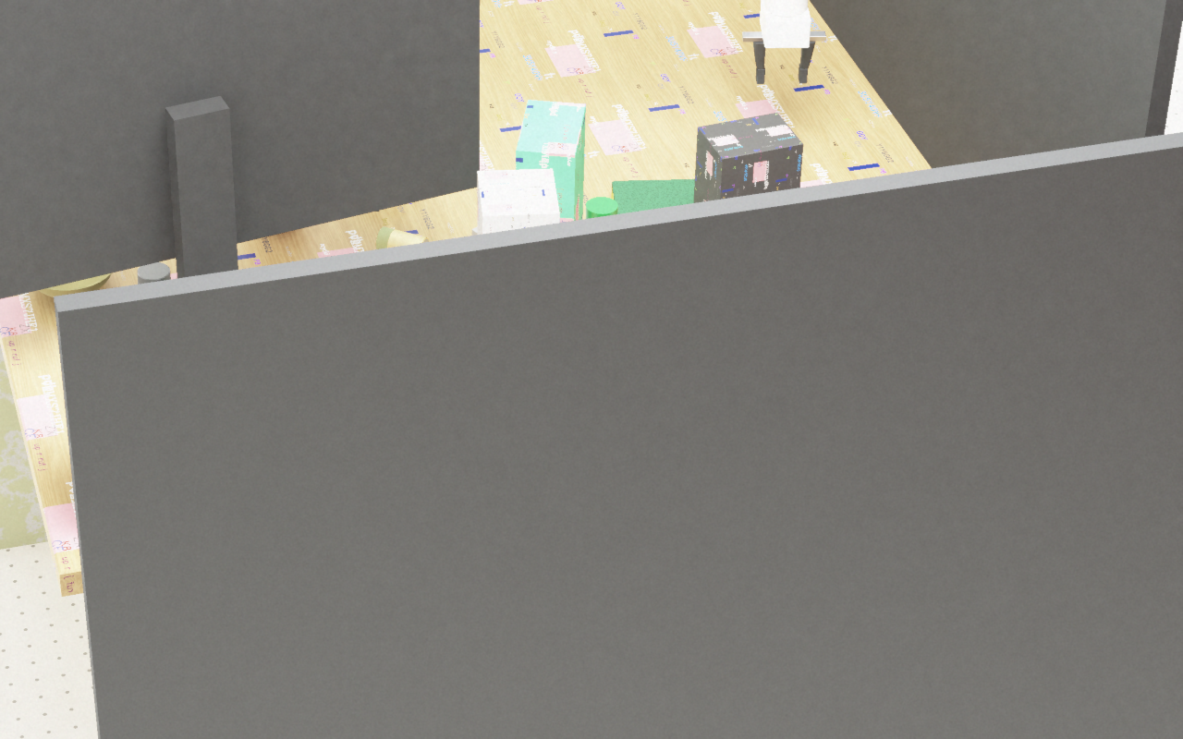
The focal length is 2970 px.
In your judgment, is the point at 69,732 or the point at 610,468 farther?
the point at 69,732

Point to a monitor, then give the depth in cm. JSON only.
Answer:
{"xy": [221, 125], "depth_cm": 280.7}

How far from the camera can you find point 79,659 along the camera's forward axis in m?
3.72

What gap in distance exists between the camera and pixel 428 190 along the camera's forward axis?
9.817 ft

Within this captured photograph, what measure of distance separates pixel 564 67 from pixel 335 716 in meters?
1.20

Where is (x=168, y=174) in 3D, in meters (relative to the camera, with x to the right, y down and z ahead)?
(-0.405, -0.187, 2.843)

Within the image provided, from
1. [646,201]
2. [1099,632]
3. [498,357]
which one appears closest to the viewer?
[498,357]

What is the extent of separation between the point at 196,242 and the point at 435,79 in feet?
0.94

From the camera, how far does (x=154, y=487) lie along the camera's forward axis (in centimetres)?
222.8

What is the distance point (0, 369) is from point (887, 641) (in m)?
1.55

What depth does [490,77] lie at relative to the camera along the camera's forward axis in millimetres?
3406

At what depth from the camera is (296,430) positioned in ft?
7.33

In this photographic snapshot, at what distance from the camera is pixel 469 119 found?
296.6cm

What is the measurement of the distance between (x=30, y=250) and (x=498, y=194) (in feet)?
1.47

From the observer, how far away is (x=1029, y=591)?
257.2 cm

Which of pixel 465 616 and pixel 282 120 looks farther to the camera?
pixel 282 120

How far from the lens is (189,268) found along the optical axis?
288.2 centimetres

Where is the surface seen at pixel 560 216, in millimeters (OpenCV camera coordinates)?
(-31, -155, 3007)
